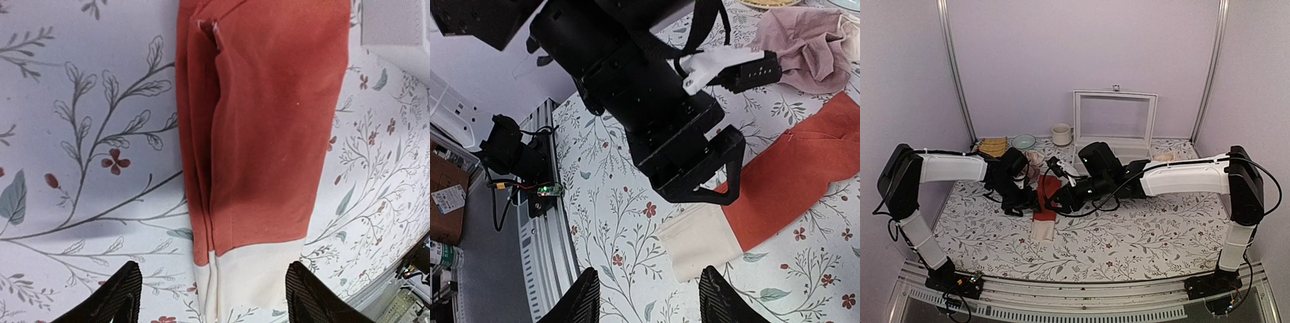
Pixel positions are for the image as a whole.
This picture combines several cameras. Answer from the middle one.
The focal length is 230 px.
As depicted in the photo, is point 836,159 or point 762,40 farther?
point 762,40

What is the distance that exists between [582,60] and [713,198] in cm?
13.9

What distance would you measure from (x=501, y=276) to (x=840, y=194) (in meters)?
0.562

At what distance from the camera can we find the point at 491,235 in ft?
1.417

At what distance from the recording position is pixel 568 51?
120 mm

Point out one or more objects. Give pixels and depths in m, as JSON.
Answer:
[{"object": "pink cloth", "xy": [806, 47], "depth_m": 0.232}]

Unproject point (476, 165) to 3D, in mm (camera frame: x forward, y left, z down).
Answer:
(659, 604, 21)

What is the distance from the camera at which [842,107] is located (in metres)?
0.193

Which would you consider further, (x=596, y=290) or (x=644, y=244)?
(x=644, y=244)

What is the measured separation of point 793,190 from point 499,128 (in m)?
0.416

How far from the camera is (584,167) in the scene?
37.3 centimetres

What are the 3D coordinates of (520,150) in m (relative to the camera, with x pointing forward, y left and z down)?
(0.372, 0.226, -0.017)

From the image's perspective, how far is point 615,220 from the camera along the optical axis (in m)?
0.299

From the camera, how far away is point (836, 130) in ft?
0.635

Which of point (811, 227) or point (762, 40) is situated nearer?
point (811, 227)

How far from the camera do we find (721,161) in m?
0.144

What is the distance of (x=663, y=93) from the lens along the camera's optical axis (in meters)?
0.144

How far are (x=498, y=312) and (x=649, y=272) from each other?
0.356 meters
